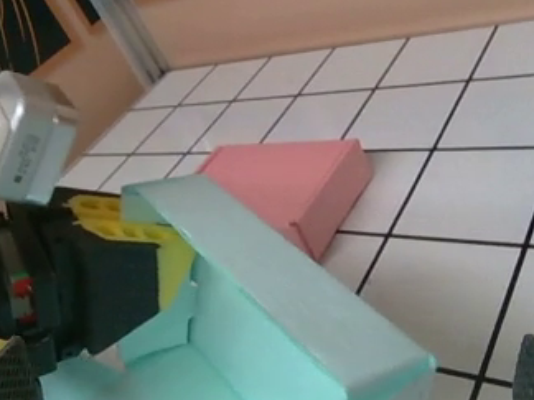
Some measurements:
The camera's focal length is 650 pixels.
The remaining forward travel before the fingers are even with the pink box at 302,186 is 0.36 metres.
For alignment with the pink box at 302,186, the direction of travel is right.
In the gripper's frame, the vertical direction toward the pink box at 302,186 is down.
